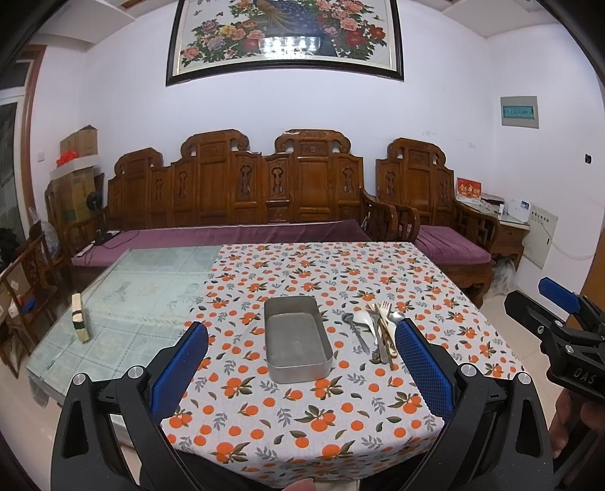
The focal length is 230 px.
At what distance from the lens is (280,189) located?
1532mm

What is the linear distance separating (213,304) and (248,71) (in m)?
1.588

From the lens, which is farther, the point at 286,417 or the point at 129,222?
the point at 129,222

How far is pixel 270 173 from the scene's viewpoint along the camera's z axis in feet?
4.947

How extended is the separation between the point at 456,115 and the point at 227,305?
2.123 meters

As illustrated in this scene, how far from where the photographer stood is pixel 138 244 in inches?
49.22

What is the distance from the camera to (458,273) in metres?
1.116

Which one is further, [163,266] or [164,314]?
[163,266]

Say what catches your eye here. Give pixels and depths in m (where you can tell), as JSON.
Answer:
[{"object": "carved wooden sofa", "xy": [235, 212], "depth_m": 1.542}, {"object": "orange-print tablecloth", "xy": [321, 416], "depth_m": 0.326}, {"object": "matching armchair", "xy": [435, 212], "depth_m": 1.578}, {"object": "empty rectangular metal tin", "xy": [297, 338], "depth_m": 0.497}, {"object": "small pale block", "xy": [80, 317]}]

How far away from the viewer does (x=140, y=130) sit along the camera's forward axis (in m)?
1.334

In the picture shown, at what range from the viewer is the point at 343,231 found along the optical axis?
1.413 meters

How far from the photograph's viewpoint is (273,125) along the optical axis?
4.675 feet

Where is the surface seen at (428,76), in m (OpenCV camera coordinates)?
(1.019, -1.456, 1.226)

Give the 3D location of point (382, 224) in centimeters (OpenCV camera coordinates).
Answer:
(43.0, -17.6, 117.9)

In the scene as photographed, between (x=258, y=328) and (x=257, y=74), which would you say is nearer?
(x=258, y=328)

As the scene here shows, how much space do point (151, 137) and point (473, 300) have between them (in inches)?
105.12

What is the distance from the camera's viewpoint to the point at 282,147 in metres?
1.470

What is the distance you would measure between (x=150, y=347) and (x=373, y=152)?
1.702 meters
